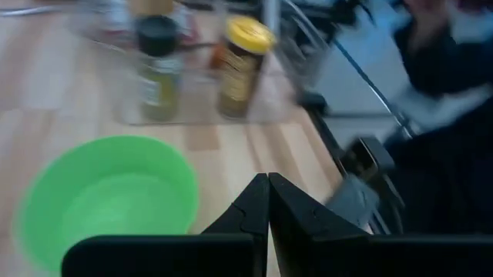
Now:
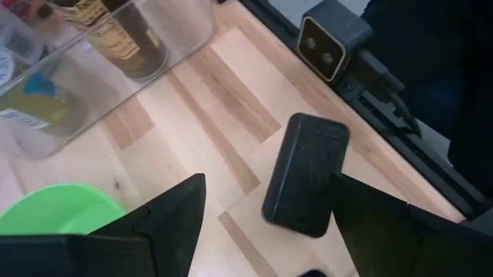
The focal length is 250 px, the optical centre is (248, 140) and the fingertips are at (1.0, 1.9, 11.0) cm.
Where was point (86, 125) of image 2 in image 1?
[172, 121]
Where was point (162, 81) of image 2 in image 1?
[239, 126]
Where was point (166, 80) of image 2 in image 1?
[242, 127]
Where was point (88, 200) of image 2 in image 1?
[159, 169]
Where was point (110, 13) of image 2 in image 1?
[253, 72]
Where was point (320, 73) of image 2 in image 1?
[348, 177]
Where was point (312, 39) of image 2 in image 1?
[354, 154]
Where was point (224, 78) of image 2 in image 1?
[280, 148]
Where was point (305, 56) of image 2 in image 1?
[342, 163]
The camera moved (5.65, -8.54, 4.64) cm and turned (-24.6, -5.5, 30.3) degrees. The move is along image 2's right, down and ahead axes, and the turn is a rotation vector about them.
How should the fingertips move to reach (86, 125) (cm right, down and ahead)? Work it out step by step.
Same point in image 1: (172, 121)
Lens distortion: small
With the camera's turn undone = (172, 121) rotated by (24.6, 5.5, -30.3) degrees = (163, 50)
Shift in x = 163 - 86 = 77 px
Pixels from centre = 163 - 248 = -85 px
Depth = (focal length * move right - pixels from centre * move ahead) / shift = (250 * 5.65 - (-85) * 4.64) / 77 = (1412.5 - (-394.4)) / 77 = 1806.9 / 77 = 23.5 cm
Right of the camera ~ -15.4 cm
Down from the camera ~ -1.5 cm
From the fingertips = (right, down, depth) - fingertips = (-15.4, -1.5, 23.5) - (1.0, 1.9, 11.0) = (-16.4, -3.4, 12.5) cm
Is that point where the fingertips would close? no
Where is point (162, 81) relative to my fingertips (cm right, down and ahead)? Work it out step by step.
Same point in image 1: (239, 126)
Lens distortion: small
With the camera's turn undone = (239, 126) rotated by (24.6, 5.5, -30.3) degrees = (226, 15)
Shift in y = 15 - 81 = -66 px
Pixels from centre = 15 - 140 = -125 px
Depth = (focal length * move down - pixels from centre * move ahead) / shift = (250 * (-8.54) - (-125) * 4.64) / (-66) = (-2135 - (-580)) / (-66) = -1555 / (-66) = 23.6 cm
Right of the camera = (x - centre x) * depth / focal length = (162 - 248) * 23.6 / 250 = -8.1 cm
Down from the camera = (y - centre y) * depth / focal length = (81 - 140) * 23.6 / 250 = -5.6 cm
From the fingertips = (right, down, depth) - fingertips = (-8.1, -5.6, 23.6) - (1.0, 1.9, 11.0) = (-9.1, -7.5, 12.6) cm
Is that point where the fingertips would close? no
